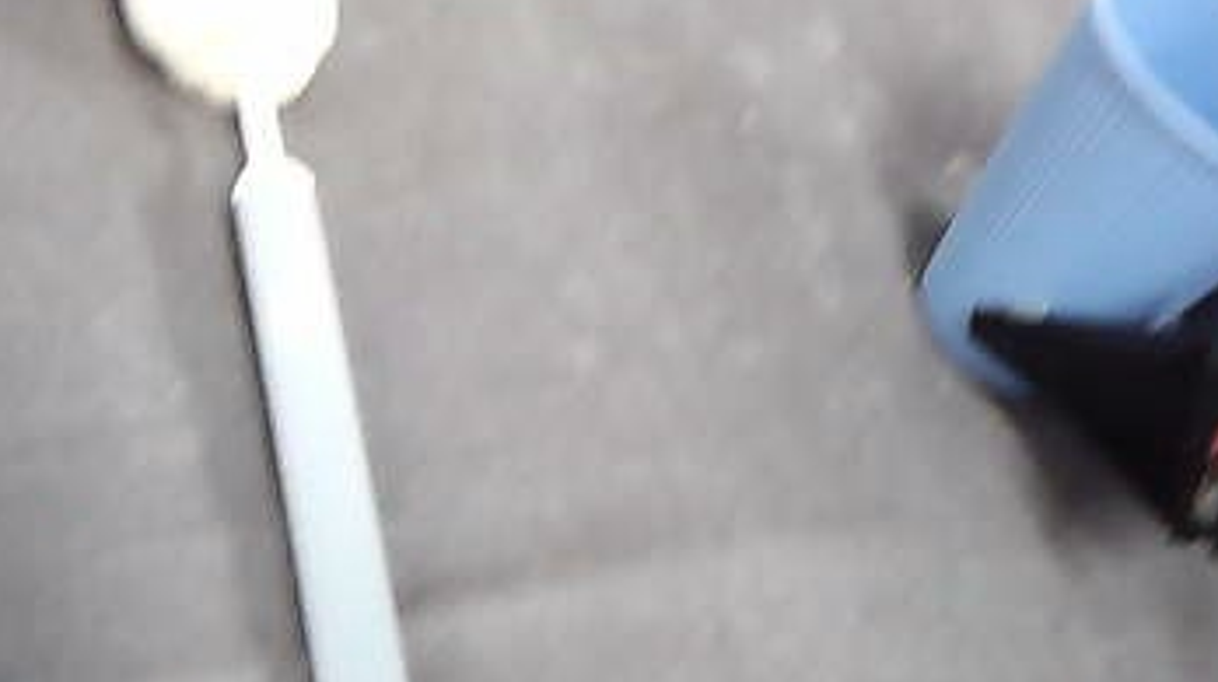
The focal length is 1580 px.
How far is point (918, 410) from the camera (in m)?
0.45
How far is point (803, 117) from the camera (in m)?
0.50
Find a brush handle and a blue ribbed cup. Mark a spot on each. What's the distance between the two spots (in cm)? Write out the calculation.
Brush handle: pixel (351, 620), depth ≈ 33.2 cm
Blue ribbed cup: pixel (1135, 173), depth ≈ 36.7 cm
Gap in the image plane ≈ 20.1 cm
Depth gap = 36.7 - 33.2 = 3.5 cm
Straight-line distance = sqrt(gap in the image plane^2 + depth gap^2) = sqrt(20.1^2 + 3.5^2) = 20.4 cm
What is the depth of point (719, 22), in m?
0.51
